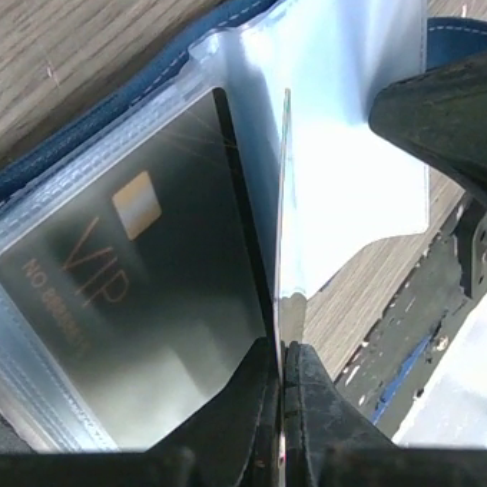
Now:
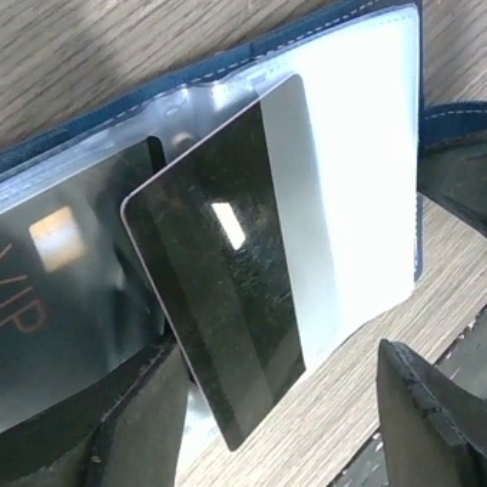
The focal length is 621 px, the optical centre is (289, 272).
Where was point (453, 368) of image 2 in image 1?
[410, 298]
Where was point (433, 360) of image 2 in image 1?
[396, 291]
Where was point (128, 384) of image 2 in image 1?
on the gripper
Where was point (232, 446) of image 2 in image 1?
hidden
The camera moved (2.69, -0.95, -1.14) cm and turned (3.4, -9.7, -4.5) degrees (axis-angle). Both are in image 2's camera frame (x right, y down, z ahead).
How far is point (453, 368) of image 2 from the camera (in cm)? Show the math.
Match in image 1: (410, 298)
Lens distortion: small
Corrected for the turn = (410, 298) rotated by (-3.4, 9.7, 4.5) degrees = (521, 352)
Disparity in x = 521 - 453 = 68 px
Pixels from centre = 521 - 289 = 232 px
Depth = (focal length * move right - pixels from centre * move ahead) / disparity = (621 * 2.69 - 232 * (-1.14)) / 68 = (1670.49 - (-264.48)) / 68 = 1934.97 / 68 = 28.5 cm
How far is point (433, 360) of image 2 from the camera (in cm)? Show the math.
Match in image 1: (396, 291)
Lens distortion: small
Corrected for the turn = (396, 291) rotated by (-3.4, 9.7, 4.5) degrees = (506, 343)
Disparity in x = 506 - 433 = 73 px
Pixels from centre = 506 - 289 = 217 px
Depth = (focal length * move right - pixels from centre * move ahead) / disparity = (621 * 2.69 - 217 * (-1.14)) / 73 = (1670.49 - (-247.38)) / 73 = 1917.87 / 73 = 26.3 cm
